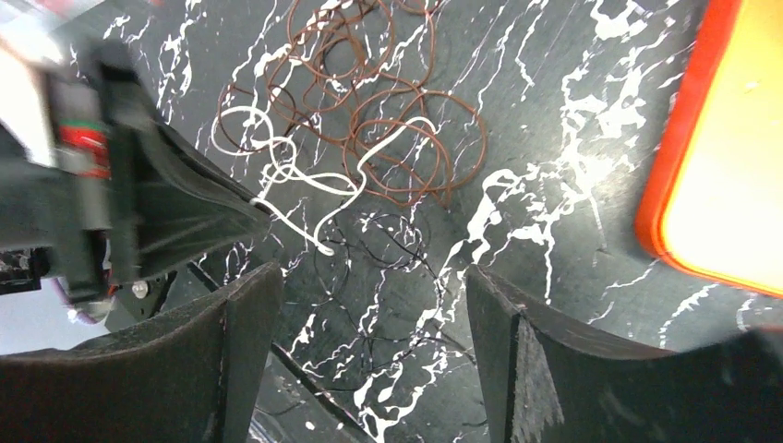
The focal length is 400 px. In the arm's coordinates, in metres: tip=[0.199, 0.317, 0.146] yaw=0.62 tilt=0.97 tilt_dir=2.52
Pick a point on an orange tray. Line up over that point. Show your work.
Orange tray: at (710, 209)
Where the gripper would land: (460, 254)
Gap right in the image ≈ 0.136 m
Gap up in the image ≈ 0.026 m
Image right, in the arm's axes = (cos(yaw), sin(yaw)) = (cos(0.62), sin(0.62)) = (0.814, 0.581)
Image up, in the arm's axes = (-sin(yaw), cos(yaw)) = (-0.581, 0.814)
Move = gap right × image right + gap up × image up = 0.136 × (0.814, 0.581) + 0.026 × (-0.581, 0.814) = (0.096, 0.100) m
New position = tip + move = (0.199, 0.317) + (0.096, 0.100) = (0.295, 0.417) m
Length of the move = √(0.096² + 0.100²) = 0.139 m
Lined up to begin with (within 0.02 m)? 0.139 ≥ 0.02, so no
